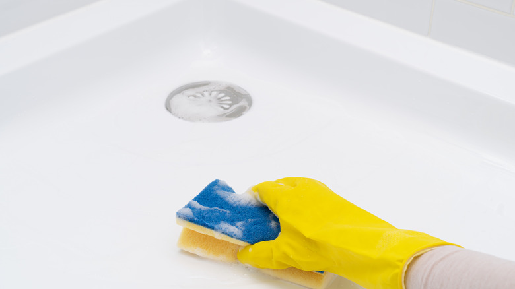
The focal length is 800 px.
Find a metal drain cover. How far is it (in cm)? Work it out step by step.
Position in the image: (208, 101)
Opposite edges: (166, 103), (251, 101)
Size in pixels = sqrt((251 - 166)**2 + (103 - 101)**2) = 85 px
Actual size ~ 11.3 cm
Depth = focal length * actual size / size in pixels = 800 * 11.3 / 85 = 106.4 cm
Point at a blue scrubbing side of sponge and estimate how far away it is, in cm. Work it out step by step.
Position in the image: (231, 214)
Opposite edges: (189, 202), (280, 229)
Size in pixels = sqrt((280 - 189)**2 + (229 - 202)**2) = 95 px
Actual size ~ 9.5 cm
Depth = focal length * actual size / size in pixels = 800 * 9.5 / 95 = 80.0 cm
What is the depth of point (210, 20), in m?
1.153
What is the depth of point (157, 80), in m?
1.094
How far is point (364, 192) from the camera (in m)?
0.892
